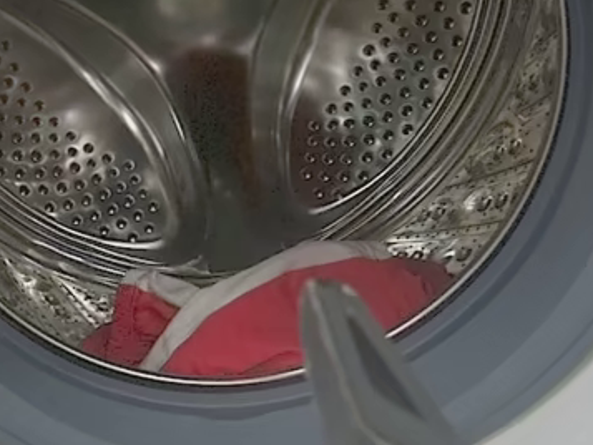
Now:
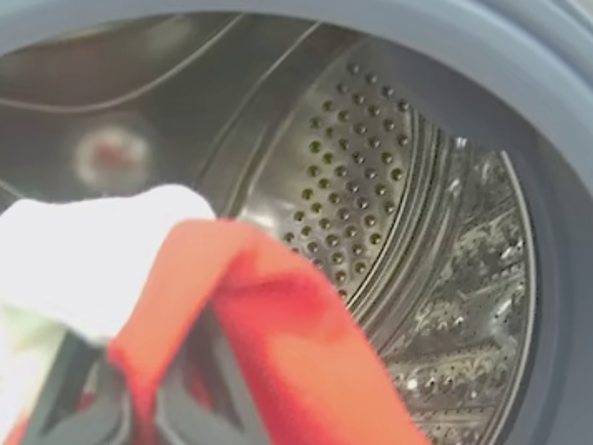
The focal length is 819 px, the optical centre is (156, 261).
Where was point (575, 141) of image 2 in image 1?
out of view
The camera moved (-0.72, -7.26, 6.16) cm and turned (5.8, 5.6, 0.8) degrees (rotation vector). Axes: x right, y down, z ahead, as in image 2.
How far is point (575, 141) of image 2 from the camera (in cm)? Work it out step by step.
Match in image 1: out of view, so can't triangulate
Depth ≈ 22.2 cm
